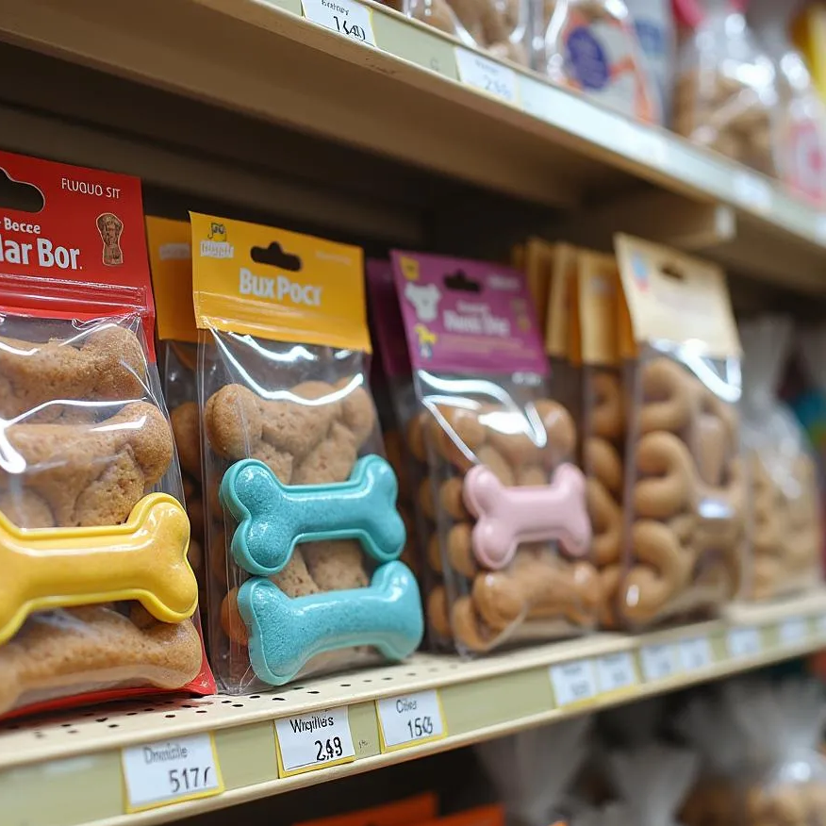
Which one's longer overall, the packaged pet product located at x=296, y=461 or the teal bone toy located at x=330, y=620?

the packaged pet product

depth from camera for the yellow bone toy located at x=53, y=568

roughly 70.8 centimeters

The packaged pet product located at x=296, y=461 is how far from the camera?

roughly 85.2 centimeters

